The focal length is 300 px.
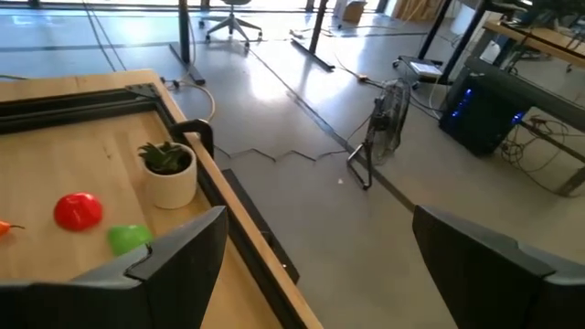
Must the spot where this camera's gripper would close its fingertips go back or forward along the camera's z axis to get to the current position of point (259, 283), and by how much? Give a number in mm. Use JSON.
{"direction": "forward", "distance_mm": 286}

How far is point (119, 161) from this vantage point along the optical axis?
510 mm

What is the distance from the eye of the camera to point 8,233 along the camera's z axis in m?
0.382

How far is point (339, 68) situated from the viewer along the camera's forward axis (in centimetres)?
318.8

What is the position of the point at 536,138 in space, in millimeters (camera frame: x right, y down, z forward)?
(2226, -244, 2742)

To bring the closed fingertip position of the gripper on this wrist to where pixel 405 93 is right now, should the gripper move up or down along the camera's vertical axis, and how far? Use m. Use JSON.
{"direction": "up", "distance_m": 0.459}

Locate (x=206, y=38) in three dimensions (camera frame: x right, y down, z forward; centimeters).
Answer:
(-95.3, -130.1, 305.0)

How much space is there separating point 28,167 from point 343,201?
1474 millimetres

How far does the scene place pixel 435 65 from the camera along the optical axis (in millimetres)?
3390

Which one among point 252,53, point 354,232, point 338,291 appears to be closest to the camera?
point 338,291

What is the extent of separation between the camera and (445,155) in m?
2.346

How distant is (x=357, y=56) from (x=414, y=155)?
5.847ft

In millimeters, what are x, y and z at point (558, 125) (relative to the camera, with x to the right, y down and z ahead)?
(2431, -362, 2731)

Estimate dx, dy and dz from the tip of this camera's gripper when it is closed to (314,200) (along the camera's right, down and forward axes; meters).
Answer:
(0.086, 0.189, 1.599)

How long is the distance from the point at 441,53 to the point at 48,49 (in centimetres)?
413.8

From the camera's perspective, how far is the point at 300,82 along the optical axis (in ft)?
9.037

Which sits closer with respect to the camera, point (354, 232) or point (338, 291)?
point (338, 291)

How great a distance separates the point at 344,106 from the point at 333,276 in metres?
1.611

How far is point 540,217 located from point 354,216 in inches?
54.89

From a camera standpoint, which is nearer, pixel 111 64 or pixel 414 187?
pixel 414 187

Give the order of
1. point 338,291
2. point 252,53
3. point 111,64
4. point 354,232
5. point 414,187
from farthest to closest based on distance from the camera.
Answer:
point 252,53 → point 111,64 → point 414,187 → point 354,232 → point 338,291

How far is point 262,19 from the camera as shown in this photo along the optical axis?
3756mm

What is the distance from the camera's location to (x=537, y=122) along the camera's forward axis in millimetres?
2599

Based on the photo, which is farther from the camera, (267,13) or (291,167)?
(267,13)

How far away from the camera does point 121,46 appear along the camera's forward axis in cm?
257.2

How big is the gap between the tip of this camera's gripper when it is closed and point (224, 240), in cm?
3.7

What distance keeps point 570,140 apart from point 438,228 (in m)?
3.659
